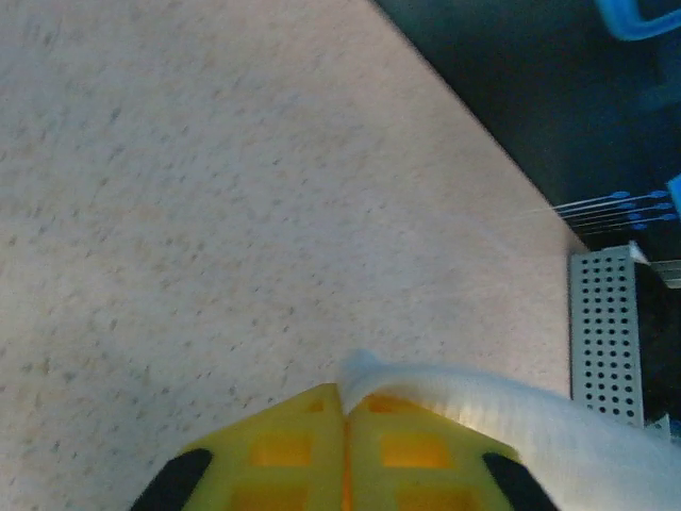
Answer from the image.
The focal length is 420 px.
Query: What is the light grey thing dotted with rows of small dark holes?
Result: A perforated panel or bracket
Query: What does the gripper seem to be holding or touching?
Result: A whitish, translucent curved object, apparently touching it
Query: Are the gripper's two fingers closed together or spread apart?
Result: The two fingers are closed, with their tips together.
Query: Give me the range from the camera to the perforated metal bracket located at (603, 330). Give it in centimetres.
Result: 56.9
